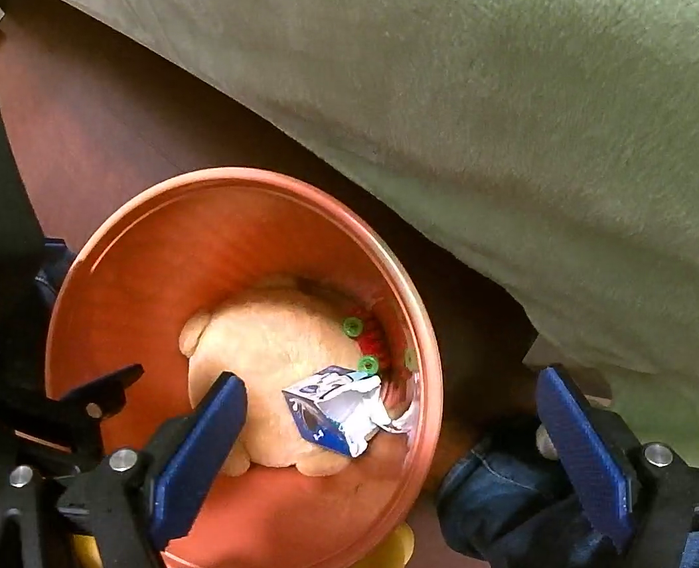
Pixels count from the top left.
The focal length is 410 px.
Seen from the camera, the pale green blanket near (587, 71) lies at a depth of 7 centimetres.
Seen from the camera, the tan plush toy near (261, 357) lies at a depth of 32 centimetres.
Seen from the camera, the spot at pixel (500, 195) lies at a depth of 13 centimetres.
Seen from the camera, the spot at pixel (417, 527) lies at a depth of 45 centimetres.
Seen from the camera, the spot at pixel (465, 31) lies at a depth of 8 centimetres.
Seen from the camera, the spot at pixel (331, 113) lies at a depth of 17 centimetres.
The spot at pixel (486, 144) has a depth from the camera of 11 centimetres.
